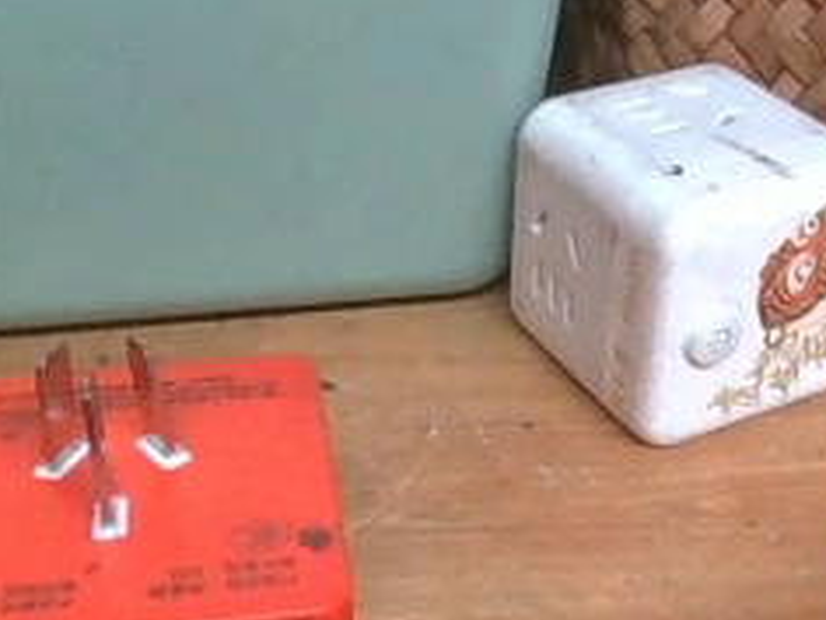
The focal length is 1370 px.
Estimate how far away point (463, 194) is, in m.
0.30
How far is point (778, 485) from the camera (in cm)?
27.8
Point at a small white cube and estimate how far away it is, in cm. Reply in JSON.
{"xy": [694, 222], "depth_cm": 25.4}
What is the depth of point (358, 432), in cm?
28.9
